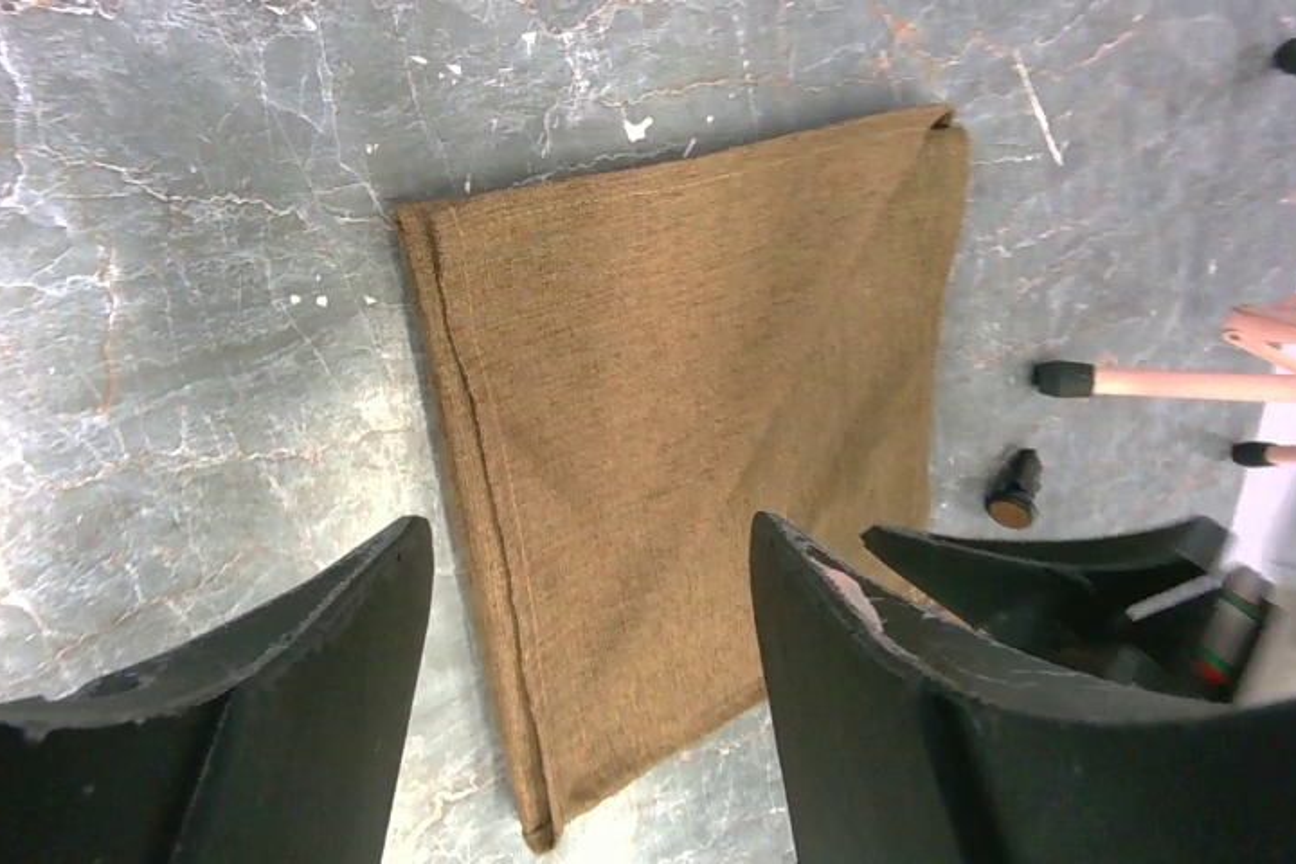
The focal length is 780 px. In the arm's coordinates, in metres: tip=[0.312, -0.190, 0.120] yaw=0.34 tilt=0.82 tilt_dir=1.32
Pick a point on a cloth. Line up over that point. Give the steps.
Cloth: pixel (683, 306)
Spot straight below the gripper: (406, 424)
Offset right in the picture ≈ 0.102 m
Offset up in the picture ≈ 0.032 m
Picture right, in the arm's axes = (cos(yaw), sin(yaw)) = (cos(0.34), sin(0.34)) = (0.943, 0.333)
Picture up, in the arm's axes = (-sin(yaw), cos(yaw)) = (-0.333, 0.943)
Move = offset right × picture right + offset up × picture up = 0.102 × (0.943, 0.333) + 0.032 × (-0.333, 0.943) = (0.086, 0.064) m
Target = tip + move = (0.312, -0.190) + (0.086, 0.064) = (0.398, -0.126) m
Length of the move = √(0.086² + 0.064²) = 0.107 m
Lined up before moving (within 0.02 m)? 0.107 ≥ 0.02, so no
